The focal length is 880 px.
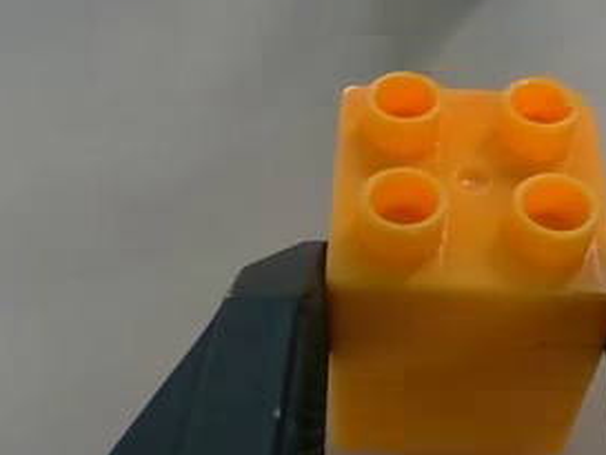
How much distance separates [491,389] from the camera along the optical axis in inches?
4.01

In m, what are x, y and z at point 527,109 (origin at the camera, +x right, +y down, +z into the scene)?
(0.027, -0.014, 0.101)

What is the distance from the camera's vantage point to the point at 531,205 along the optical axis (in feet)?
0.297

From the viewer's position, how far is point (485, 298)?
0.088m

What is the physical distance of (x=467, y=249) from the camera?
0.091 m

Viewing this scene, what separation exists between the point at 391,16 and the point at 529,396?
0.096 m

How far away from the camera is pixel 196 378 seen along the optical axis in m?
0.073

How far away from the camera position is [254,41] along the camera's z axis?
0.583 feet

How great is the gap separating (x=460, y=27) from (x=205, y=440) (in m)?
0.121

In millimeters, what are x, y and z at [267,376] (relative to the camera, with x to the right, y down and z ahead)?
(-3, 12, 72)

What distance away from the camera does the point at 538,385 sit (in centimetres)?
10.0

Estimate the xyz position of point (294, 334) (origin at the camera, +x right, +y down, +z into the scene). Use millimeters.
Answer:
(-1, 9, 78)

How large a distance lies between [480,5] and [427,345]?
96 millimetres

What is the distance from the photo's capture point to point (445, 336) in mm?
95

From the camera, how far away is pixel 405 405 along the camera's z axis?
10.7 centimetres
